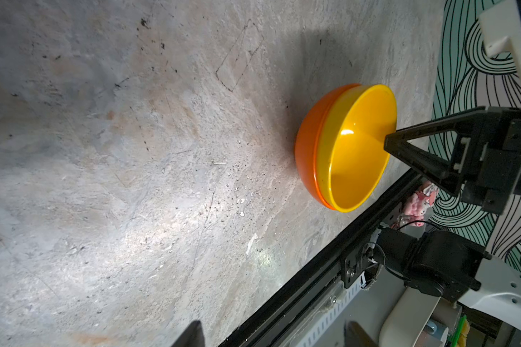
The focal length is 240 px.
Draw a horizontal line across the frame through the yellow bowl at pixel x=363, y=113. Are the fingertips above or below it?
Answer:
The fingertips appear below the yellow bowl at pixel x=363, y=113 in the frame.
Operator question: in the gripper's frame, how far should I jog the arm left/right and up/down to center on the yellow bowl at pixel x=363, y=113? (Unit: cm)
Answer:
Shift 9.3 centimeters to the right and 4.8 centimeters up.
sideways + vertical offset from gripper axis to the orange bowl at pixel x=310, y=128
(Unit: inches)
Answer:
The alignment correction needed for the orange bowl at pixel x=310, y=128 in the gripper's frame is 1.4 inches to the right and 1.7 inches up.
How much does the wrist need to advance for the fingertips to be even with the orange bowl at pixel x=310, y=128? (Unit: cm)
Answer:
That'd be 14.6 centimeters.
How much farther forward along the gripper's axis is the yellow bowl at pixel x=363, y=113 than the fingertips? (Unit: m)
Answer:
0.188 meters or so.
